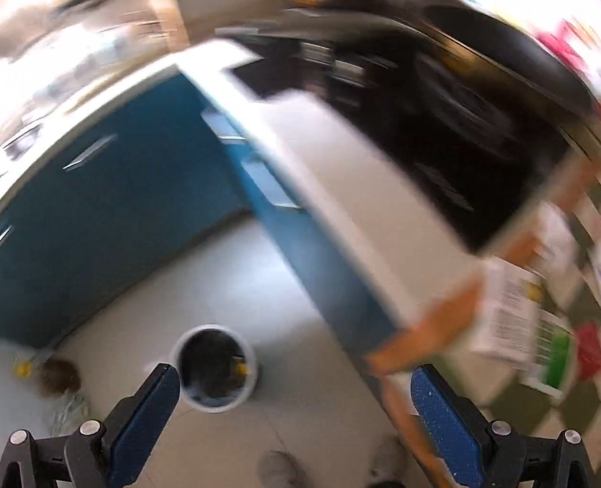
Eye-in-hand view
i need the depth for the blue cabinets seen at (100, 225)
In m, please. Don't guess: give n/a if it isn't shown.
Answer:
0.791m
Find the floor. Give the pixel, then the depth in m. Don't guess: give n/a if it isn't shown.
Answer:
(205, 282), 1.108m
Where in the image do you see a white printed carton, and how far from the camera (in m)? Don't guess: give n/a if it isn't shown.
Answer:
(511, 311), 0.220m
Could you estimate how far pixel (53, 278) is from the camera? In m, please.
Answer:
0.769m
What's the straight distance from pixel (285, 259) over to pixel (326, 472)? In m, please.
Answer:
0.774m
